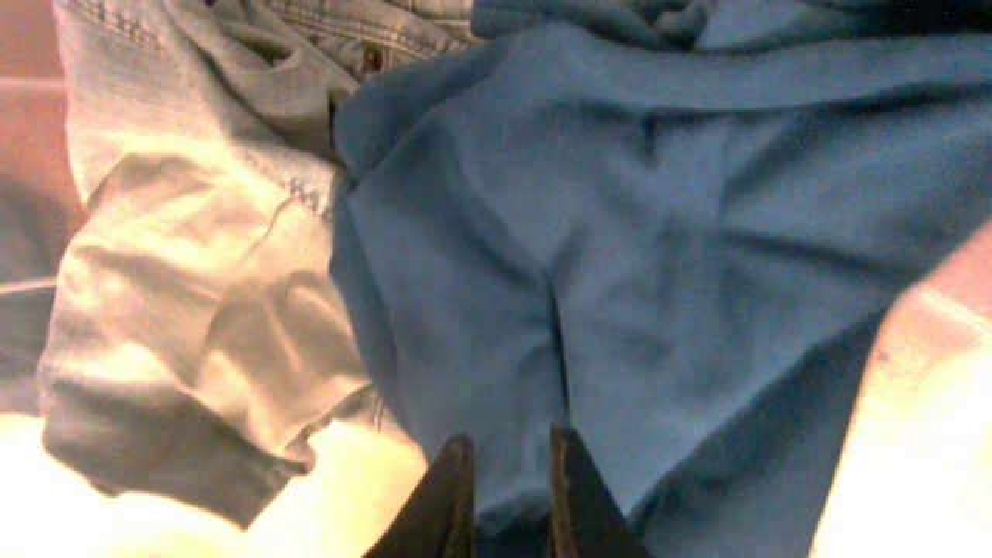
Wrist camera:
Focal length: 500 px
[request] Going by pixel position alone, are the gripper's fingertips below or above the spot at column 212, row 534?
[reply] above
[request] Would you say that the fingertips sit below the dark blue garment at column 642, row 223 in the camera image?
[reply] yes
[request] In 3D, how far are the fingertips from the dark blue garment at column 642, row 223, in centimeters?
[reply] 12.2
